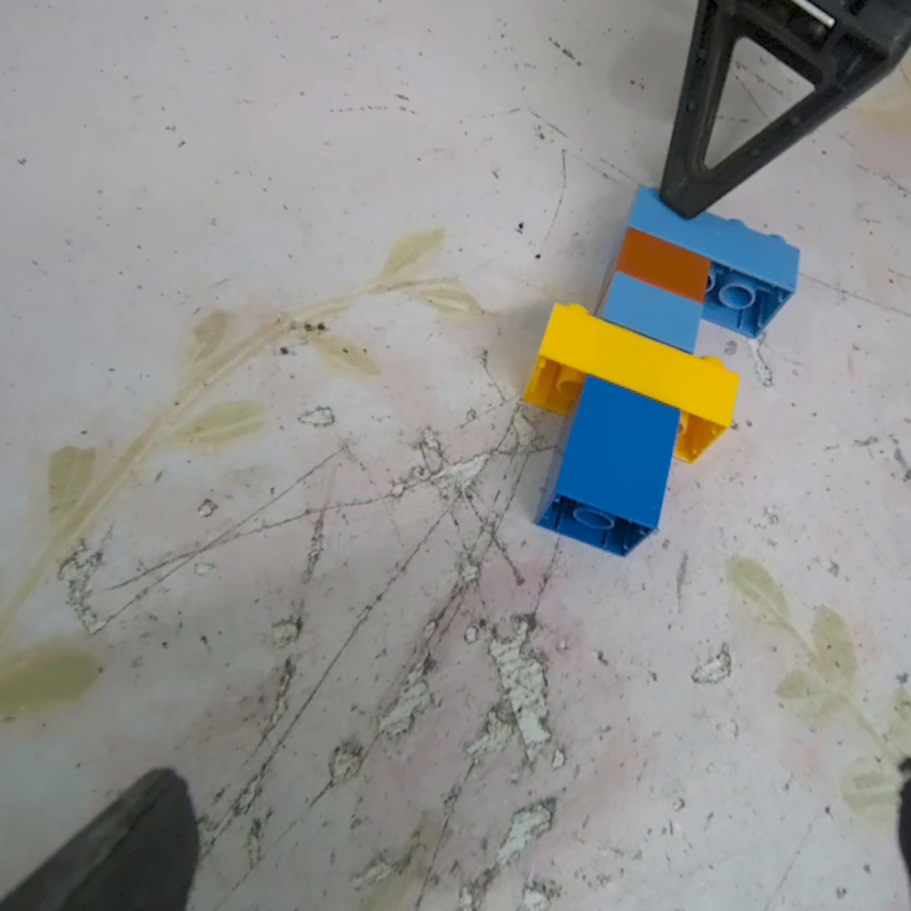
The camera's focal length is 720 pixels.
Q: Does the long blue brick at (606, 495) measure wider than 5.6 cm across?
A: No
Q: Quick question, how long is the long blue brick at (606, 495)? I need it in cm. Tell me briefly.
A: Around 4.9 cm, longest side.
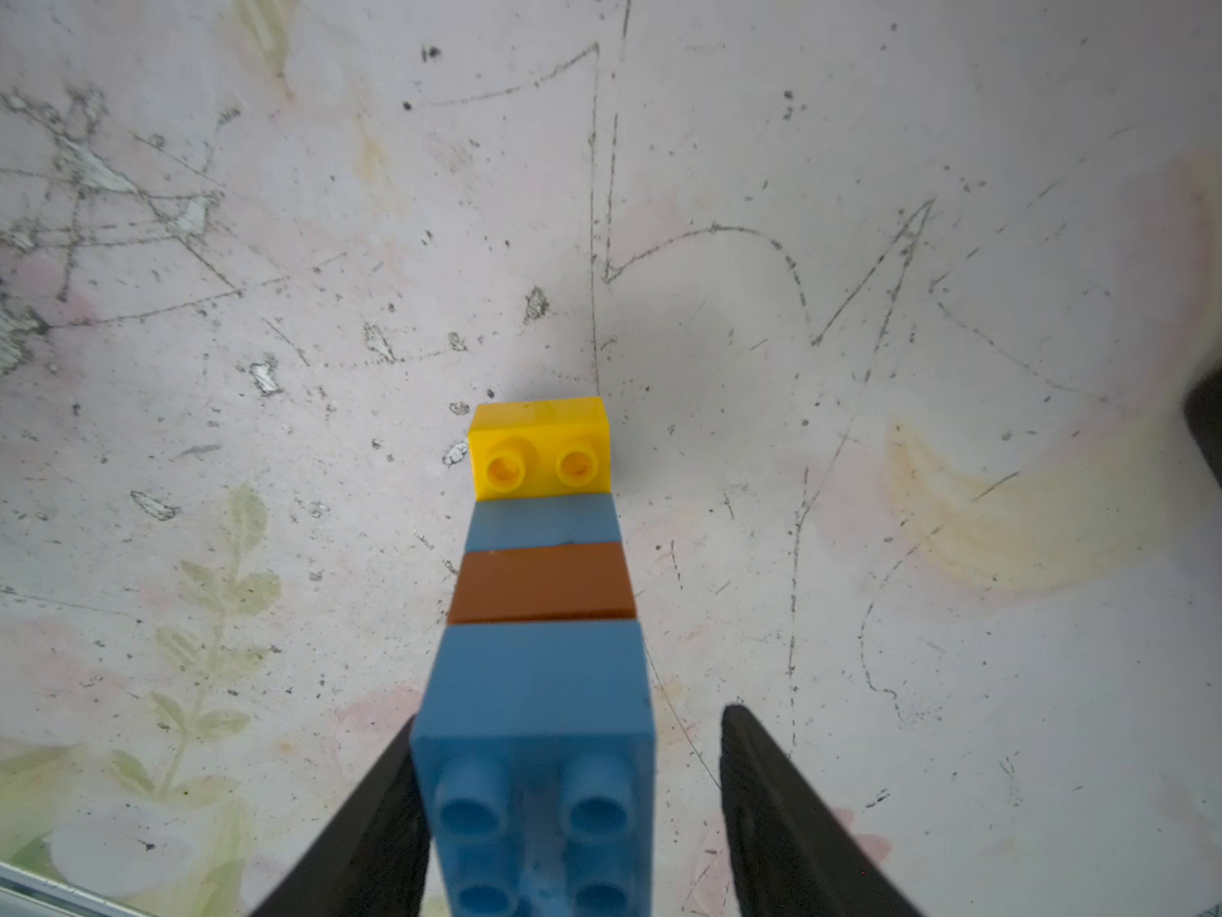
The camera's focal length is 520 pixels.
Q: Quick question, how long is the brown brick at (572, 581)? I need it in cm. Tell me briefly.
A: Around 3.1 cm, longest side.
